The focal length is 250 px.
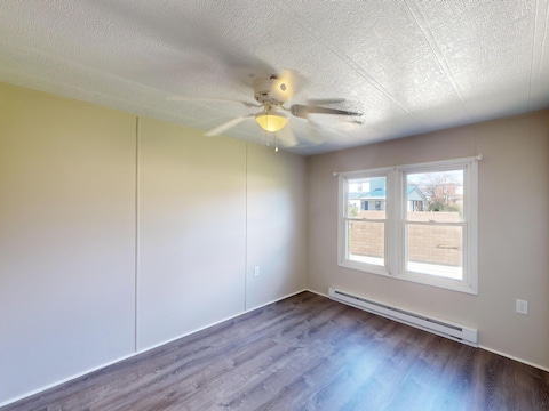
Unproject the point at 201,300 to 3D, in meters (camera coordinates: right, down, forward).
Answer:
(-0.80, 1.10, 3.00)

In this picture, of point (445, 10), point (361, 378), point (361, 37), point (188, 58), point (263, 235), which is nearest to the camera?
point (445, 10)

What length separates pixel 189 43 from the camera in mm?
1427

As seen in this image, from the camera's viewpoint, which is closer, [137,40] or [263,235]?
[137,40]

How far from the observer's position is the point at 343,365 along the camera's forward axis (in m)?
2.18

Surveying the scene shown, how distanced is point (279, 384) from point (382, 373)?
87cm

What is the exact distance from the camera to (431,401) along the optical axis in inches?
67.3

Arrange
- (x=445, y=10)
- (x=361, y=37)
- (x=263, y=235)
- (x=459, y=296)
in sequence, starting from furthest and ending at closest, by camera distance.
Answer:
(x=263, y=235)
(x=459, y=296)
(x=361, y=37)
(x=445, y=10)

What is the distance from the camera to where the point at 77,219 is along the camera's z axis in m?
2.29

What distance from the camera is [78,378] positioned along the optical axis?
2.25 meters

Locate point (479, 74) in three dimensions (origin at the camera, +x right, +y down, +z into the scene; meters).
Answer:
(1.36, -0.86, 1.50)

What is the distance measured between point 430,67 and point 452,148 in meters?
1.43

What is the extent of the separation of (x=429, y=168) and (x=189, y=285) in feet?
9.94

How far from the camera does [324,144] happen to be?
11.1 ft

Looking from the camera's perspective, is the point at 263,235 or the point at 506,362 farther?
the point at 263,235

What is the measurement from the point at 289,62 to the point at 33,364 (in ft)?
9.38

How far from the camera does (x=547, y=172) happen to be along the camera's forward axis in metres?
1.91

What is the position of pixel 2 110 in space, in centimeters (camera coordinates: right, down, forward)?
(-190, -68, 203)

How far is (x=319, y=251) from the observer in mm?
3976

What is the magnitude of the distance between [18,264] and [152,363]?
1.30 m

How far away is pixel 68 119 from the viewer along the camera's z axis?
2.25 m

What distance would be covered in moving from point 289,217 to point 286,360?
80.9 inches

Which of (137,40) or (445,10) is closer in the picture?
(445,10)
